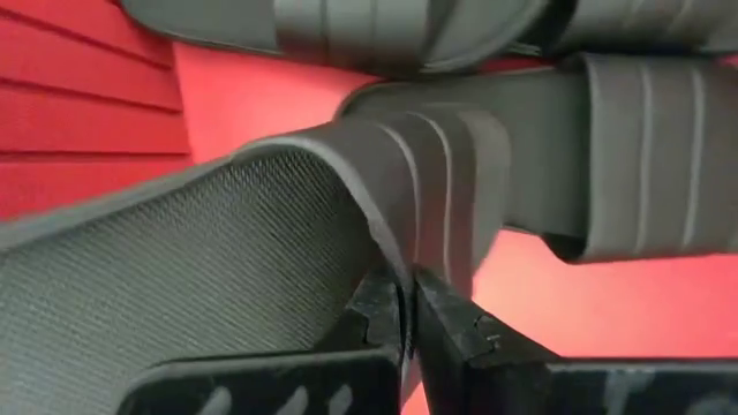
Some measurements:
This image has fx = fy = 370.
Would the spot at x=249, y=130 be farther from the viewpoint than the spot at x=623, y=163? Yes or no?
Answer: Yes
What depth does the camera see the spot at x=103, y=104 at? Tell me briefly.
Answer: The camera is 20.5cm from the spot at x=103, y=104.
Hey, which is nearer the camera, the spot at x=66, y=142 or the spot at x=121, y=70? Tell me briefly.
Answer: The spot at x=66, y=142 is the nearer one.
The spot at x=49, y=72 from the spot at x=249, y=130, distance? Tell me briefly.
Answer: It comes to 10.2cm.
Report the depth value at the spot at x=49, y=72. Tell me briefly.
Answer: The camera is 18.1cm from the spot at x=49, y=72.
Distance of the spot at x=644, y=138 from camera < 10cm? Yes or no?
Answer: No
